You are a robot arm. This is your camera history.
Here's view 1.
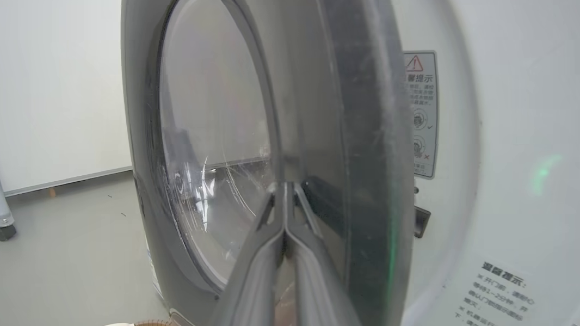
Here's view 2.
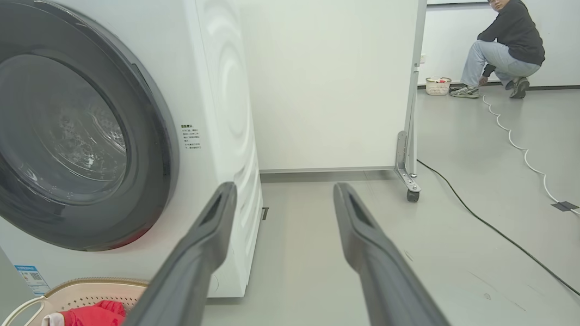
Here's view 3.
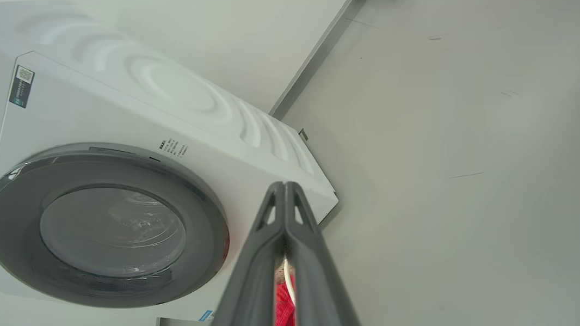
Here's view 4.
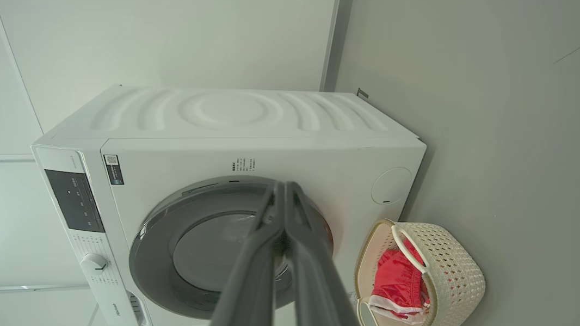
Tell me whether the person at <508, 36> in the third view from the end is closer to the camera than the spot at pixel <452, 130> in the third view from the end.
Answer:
No
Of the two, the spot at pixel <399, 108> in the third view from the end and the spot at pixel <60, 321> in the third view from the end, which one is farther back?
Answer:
The spot at pixel <399, 108> in the third view from the end
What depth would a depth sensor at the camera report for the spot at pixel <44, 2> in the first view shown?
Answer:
71.6 centimetres
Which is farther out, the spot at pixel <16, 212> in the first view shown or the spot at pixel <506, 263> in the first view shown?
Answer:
The spot at pixel <16, 212> in the first view shown
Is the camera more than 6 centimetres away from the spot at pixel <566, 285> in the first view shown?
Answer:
Yes
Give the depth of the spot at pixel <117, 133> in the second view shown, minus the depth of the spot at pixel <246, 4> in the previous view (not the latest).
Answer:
-39.9 centimetres
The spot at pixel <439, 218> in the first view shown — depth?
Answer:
14.6 centimetres
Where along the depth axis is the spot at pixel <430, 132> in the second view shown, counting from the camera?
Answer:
159.7 centimetres
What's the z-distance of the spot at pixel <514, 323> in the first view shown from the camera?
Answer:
13.0 centimetres
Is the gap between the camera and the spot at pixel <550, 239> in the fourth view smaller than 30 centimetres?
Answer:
No
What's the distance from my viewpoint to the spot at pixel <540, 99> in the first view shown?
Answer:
11.1 centimetres
